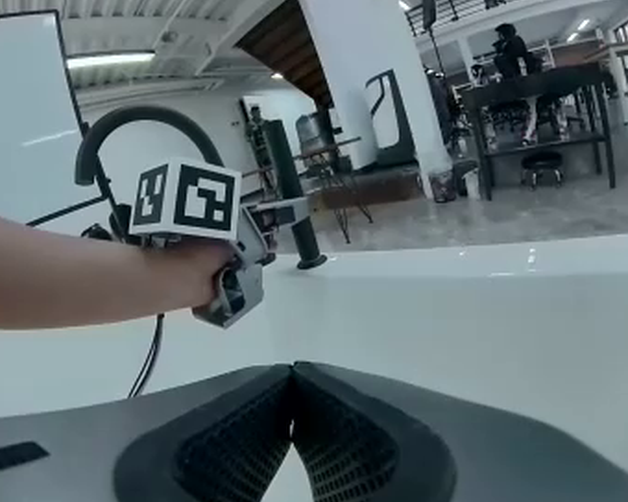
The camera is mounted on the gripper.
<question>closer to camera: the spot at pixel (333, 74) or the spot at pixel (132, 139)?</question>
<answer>That's the spot at pixel (333, 74).</answer>
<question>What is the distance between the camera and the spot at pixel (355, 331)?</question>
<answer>Close to 34.7 cm.</answer>
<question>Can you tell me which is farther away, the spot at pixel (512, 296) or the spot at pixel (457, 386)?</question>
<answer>My answer is the spot at pixel (457, 386).</answer>
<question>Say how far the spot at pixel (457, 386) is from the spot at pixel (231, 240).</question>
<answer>About 29.1 cm.</answer>
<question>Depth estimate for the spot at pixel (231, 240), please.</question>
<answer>About 24.5 cm.</answer>
